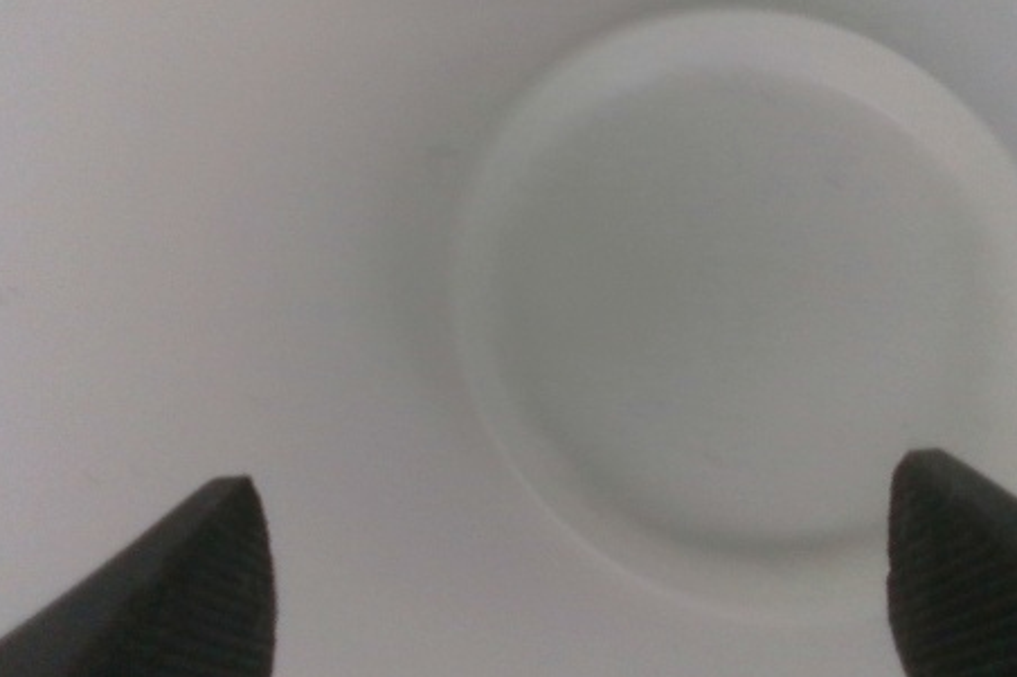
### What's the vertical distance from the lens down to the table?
12.4in

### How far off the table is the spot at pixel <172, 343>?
0.0in

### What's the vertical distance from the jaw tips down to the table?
7.6in

